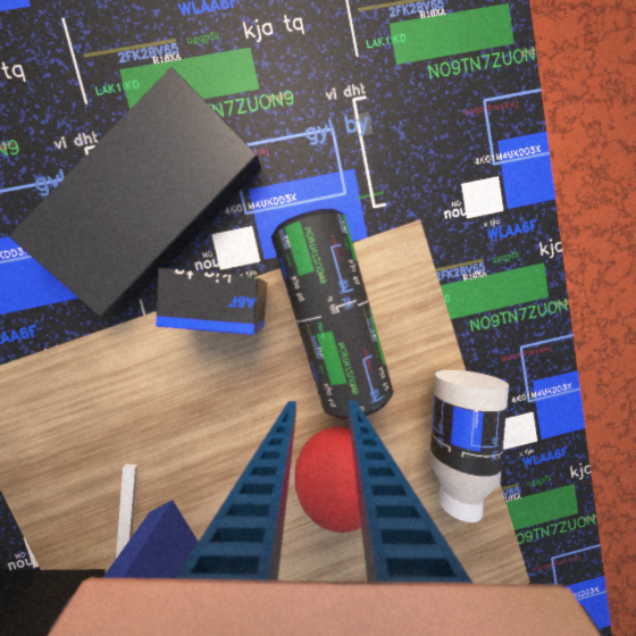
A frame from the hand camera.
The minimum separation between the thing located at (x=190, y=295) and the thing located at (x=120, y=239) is 1.7 cm.
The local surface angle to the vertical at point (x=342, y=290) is 74°.
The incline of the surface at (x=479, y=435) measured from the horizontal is 14°.
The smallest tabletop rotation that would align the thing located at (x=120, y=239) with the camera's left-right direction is 45°.
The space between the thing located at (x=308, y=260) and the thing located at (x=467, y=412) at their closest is 3.8 cm.
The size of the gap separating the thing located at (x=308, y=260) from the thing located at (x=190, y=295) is 1.4 cm.
